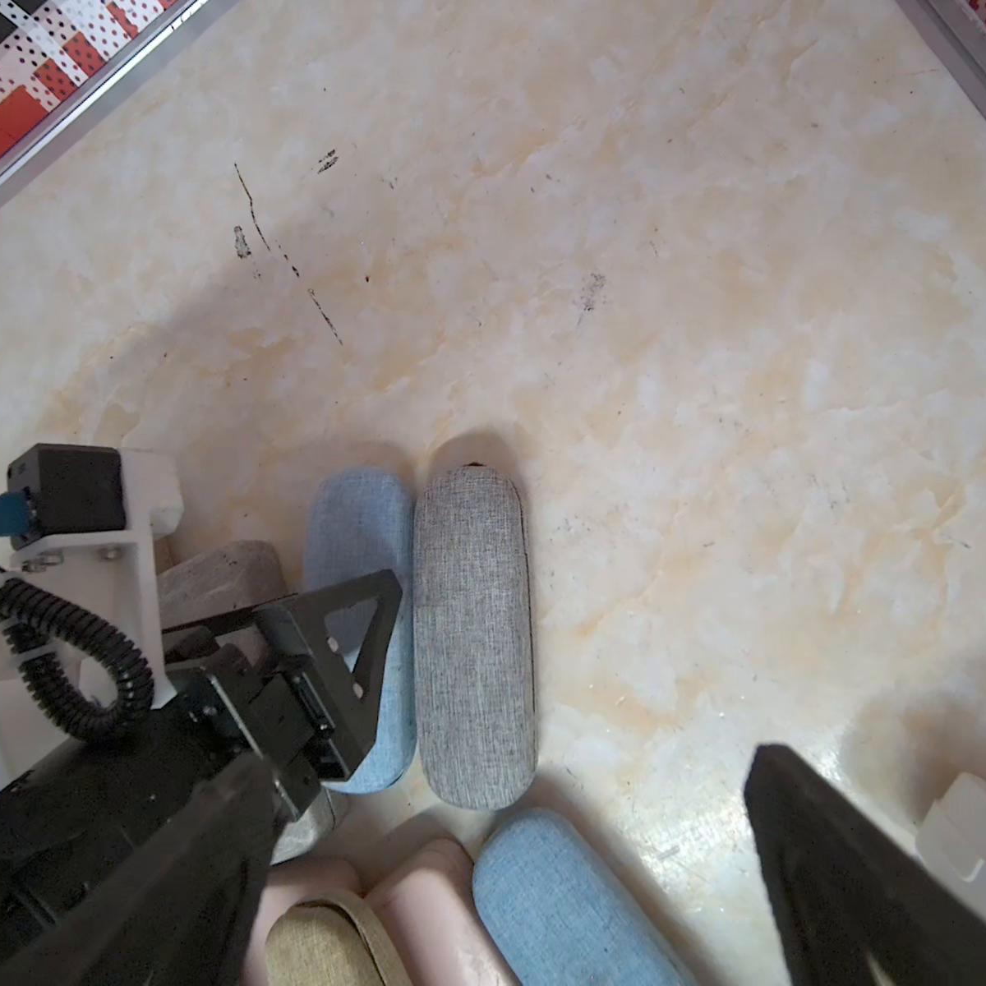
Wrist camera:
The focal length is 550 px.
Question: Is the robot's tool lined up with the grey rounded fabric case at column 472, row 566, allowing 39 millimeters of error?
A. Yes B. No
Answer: B

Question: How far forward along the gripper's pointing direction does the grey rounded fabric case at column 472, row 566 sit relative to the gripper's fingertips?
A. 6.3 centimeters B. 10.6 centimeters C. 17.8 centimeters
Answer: C

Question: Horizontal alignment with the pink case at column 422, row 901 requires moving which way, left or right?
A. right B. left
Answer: B

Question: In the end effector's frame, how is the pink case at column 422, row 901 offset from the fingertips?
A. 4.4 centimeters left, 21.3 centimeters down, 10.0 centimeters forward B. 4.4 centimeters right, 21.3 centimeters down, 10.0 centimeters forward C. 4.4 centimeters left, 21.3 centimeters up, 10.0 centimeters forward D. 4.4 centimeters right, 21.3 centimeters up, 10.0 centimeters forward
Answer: A

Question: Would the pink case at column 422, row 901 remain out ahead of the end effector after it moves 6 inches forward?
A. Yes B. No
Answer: B

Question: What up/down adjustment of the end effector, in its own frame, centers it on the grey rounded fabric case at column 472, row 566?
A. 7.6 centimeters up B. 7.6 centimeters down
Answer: B

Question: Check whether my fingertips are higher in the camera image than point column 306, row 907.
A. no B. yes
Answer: B

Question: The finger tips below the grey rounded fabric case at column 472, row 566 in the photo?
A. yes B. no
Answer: A

